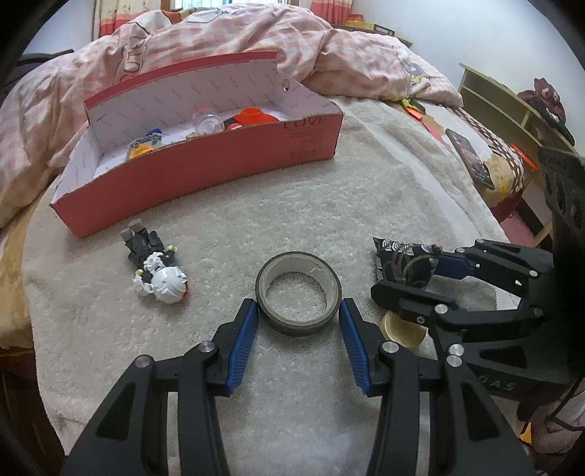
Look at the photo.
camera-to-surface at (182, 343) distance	11.1 centimeters
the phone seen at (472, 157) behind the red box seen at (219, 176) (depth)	16.1 centimeters
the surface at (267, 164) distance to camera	19.2 centimeters
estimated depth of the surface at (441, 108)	50.8 centimeters
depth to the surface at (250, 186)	18.7 centimeters
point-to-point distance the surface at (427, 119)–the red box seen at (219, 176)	49.0 centimeters
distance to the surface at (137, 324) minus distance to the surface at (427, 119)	-28.6 centimeters
